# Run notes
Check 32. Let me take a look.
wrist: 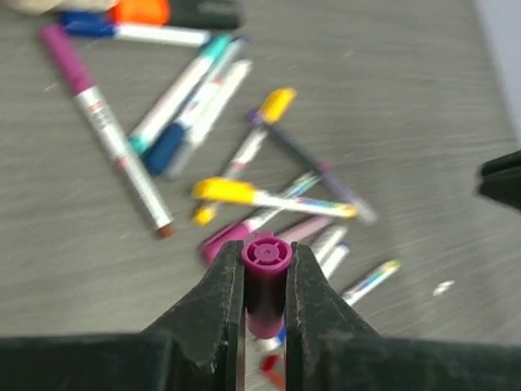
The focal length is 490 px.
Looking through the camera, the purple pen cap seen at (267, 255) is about 4.8 inches away.
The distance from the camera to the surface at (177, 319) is 3.5 inches.
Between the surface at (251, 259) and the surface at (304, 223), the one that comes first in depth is the surface at (251, 259).
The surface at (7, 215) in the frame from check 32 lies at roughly 10.1 inches from the camera.
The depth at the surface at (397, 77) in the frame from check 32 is 20.5 inches.
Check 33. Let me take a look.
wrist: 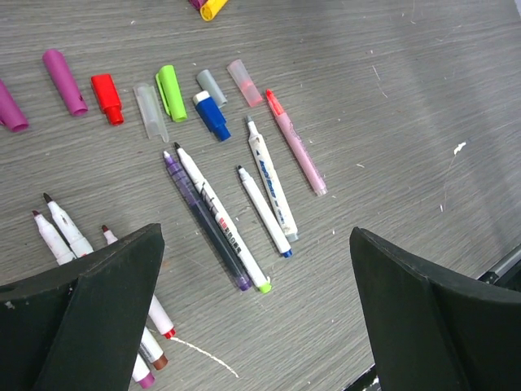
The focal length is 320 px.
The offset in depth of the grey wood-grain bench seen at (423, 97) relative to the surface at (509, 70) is -3.9 inches.
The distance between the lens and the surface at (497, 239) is 15.9 inches.
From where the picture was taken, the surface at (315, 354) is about 10.6 inches away.
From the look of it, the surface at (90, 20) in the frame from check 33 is 9.0 inches from the camera.
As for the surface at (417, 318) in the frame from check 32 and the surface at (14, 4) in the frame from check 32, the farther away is the surface at (417, 318) in the frame from check 32.
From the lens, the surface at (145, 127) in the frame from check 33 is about 9.1 inches away.
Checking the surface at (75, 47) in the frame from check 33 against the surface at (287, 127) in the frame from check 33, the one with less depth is the surface at (75, 47) in the frame from check 33.
